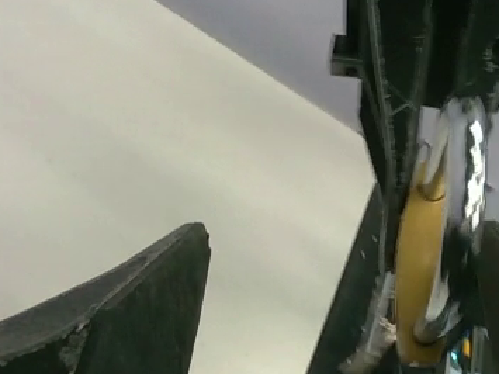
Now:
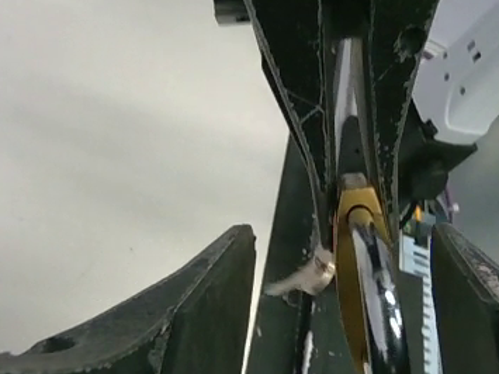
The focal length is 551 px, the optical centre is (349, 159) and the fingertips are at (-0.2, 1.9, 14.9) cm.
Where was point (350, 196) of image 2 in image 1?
[421, 209]
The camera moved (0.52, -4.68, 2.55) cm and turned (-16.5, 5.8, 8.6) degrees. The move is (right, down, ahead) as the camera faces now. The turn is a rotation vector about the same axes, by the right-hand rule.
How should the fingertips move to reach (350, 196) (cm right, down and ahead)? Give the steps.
Same point in image 1: (421, 209)
Lens distortion: small
With the camera's turn undone = (421, 209) rotated by (16.5, -5.8, -8.6) degrees = (360, 42)
Parallax in y = 42 - 196 = -154 px
Pixels from centre = 42 - 159 = -117 px
Depth = (focal length * move down - pixels from centre * move ahead) / parallax = (551 * (-4.68) - (-117) * 2.55) / (-154) = (-2578.68 - (-298.35)) / (-154) = -2280.33 / (-154) = 14.8 cm
Right of the camera = (x - centre x) * depth / focal length = (350 - 349) * 14.8 / 551 = 0.0 cm
Down from the camera = (y - centre y) * depth / focal length = (196 - 159) * 14.8 / 551 = 1.0 cm
Offset = (right, down, depth) - fingertips = (0.0, 1.0, 14.8) - (-0.2, 1.9, 14.9) = (0.2, -0.9, -0.1) cm
Is that point where the fingertips would close? maybe
